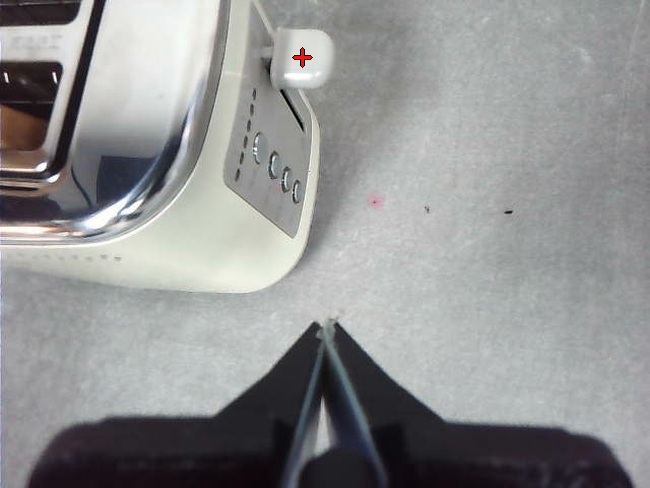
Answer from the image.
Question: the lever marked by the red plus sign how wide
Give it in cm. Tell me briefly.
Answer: Best guess: 2.9 centimeters.

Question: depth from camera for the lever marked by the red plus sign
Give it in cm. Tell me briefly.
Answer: 21.2 centimeters or so.

